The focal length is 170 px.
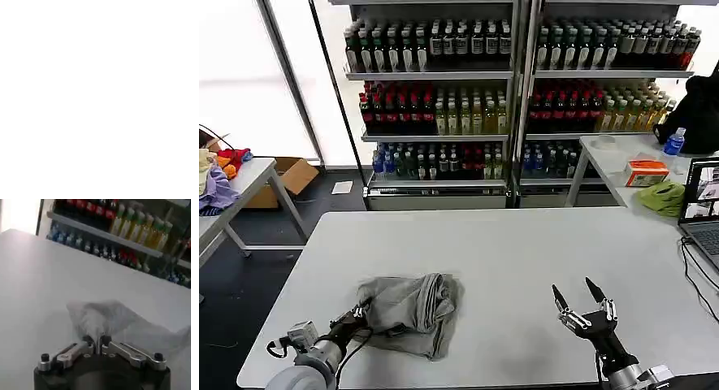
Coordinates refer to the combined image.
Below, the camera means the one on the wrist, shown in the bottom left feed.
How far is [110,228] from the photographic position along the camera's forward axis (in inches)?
49.68

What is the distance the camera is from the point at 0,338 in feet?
0.688

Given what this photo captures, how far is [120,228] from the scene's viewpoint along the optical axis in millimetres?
1245

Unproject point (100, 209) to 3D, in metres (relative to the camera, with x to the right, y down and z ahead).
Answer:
(0.028, -0.582, 1.182)

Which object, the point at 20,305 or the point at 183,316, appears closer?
the point at 20,305

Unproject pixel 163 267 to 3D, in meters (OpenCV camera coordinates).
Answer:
(0.496, -0.199, 1.282)

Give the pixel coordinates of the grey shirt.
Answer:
(137, 331)

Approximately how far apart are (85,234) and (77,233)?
0.232ft

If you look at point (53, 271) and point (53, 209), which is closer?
point (53, 271)

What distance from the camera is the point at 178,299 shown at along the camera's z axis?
1.697ft

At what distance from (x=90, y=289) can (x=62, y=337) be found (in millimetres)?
160

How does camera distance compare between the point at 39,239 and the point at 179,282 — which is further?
the point at 179,282

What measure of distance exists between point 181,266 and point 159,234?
461 mm

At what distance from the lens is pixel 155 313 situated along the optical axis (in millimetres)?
401

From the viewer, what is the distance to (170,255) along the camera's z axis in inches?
48.58

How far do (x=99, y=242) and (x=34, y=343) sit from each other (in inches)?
53.55

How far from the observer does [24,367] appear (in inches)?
7.53

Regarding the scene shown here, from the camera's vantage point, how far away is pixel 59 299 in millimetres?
319
